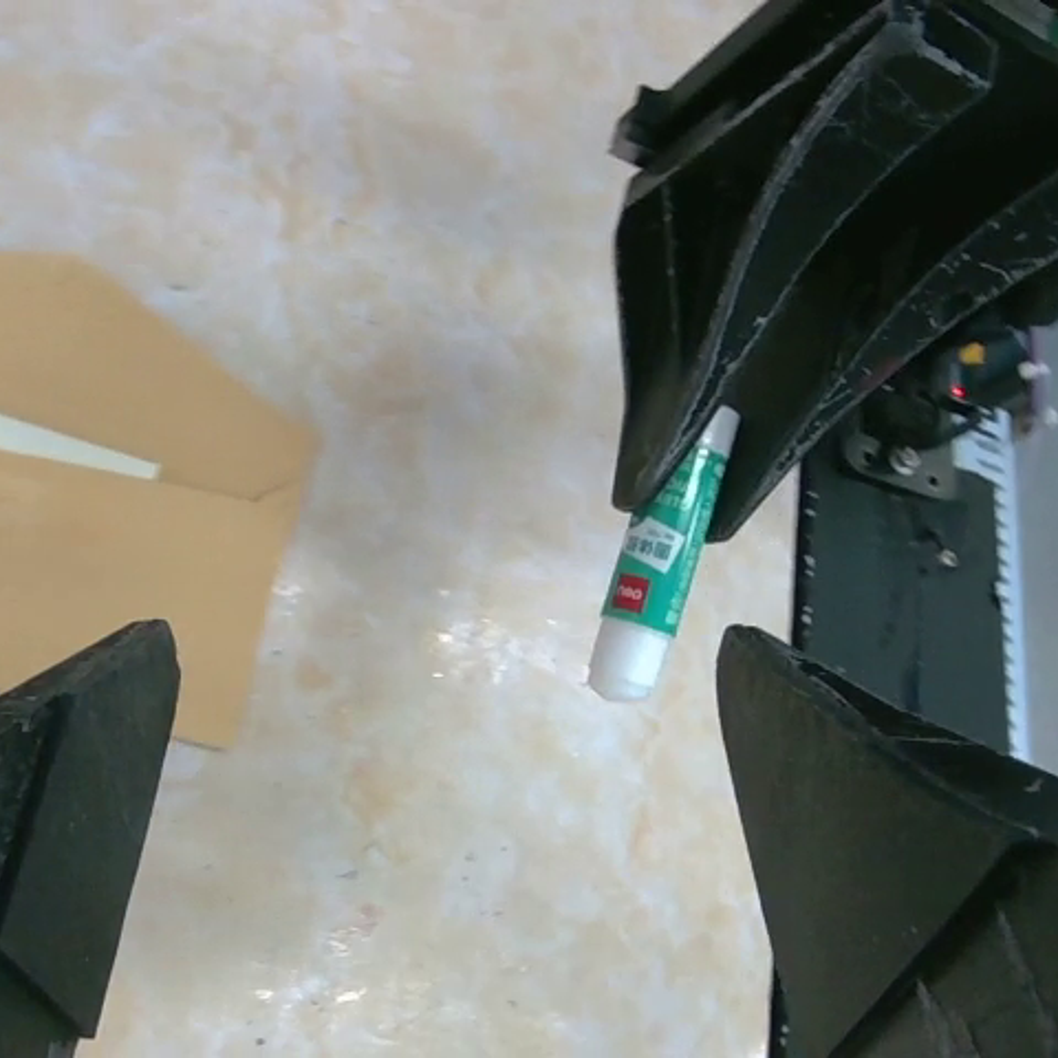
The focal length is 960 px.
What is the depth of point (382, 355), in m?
0.413
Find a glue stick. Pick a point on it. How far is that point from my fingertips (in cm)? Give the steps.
Where the fingertips would meet: at (438, 653), depth ≈ 14.9 cm
Glue stick: at (660, 552), depth ≈ 23.6 cm
Ahead = object depth − fingertip depth = 23.6 − 14.9 = 8.7 cm
Right of the fingertips ≈ 5.5 cm
Down from the fingertips ≈ -1.4 cm
Distance = √(ahead² + right² + down²) = √(8.7² + 5.5² + (-1.4)²) = 10.4 cm
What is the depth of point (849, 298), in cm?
22.1
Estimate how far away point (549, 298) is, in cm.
45.5
